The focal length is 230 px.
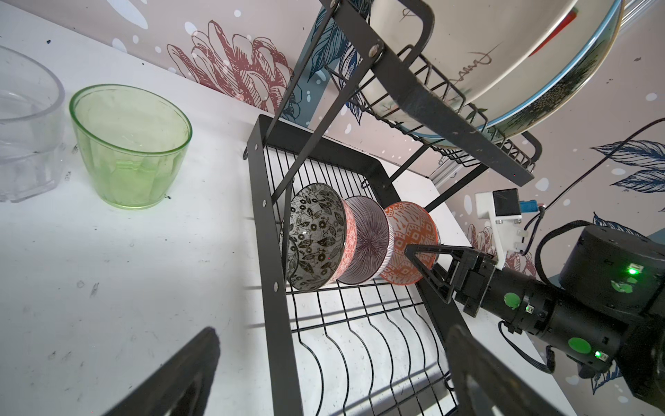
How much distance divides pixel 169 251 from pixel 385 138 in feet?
2.053

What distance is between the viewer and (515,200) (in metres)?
0.276

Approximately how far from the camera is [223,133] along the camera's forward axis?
0.391m

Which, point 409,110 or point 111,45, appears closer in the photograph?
point 409,110

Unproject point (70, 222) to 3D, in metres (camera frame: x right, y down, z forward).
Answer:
(-0.237, 0.017, 0.212)

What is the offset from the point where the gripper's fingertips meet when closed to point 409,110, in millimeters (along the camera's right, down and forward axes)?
(51, -106, 55)

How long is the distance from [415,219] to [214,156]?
314 millimetres

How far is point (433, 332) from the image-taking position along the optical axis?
0.390m

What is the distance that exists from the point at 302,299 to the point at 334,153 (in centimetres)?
27.4

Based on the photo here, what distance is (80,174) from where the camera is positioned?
238mm

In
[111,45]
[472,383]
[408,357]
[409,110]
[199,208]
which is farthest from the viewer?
[111,45]

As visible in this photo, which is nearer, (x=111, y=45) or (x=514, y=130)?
(x=514, y=130)

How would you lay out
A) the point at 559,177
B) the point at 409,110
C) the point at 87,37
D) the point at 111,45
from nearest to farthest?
1. the point at 409,110
2. the point at 87,37
3. the point at 111,45
4. the point at 559,177

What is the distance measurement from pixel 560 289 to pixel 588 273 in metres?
0.040

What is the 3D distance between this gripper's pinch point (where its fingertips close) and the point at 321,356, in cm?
20.4

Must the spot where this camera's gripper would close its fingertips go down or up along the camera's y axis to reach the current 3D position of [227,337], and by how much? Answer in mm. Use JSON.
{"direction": "down", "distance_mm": 72}

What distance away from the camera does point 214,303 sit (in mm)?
239

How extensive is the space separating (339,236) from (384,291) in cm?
13.0

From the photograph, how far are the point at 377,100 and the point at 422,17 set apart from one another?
0.232 ft

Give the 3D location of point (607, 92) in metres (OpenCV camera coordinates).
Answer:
(0.684, -0.255, 0.576)

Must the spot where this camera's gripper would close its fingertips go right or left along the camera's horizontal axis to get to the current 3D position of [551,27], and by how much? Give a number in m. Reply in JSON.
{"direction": "right", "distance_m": 0.134}

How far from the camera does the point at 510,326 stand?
26.5 centimetres

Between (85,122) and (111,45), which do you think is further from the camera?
(111,45)

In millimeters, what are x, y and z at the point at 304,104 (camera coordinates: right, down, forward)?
(-65, -222, 566)

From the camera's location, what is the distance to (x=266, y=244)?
256 mm

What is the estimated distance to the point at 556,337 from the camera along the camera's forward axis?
0.232 m

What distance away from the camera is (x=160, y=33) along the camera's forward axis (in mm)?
396
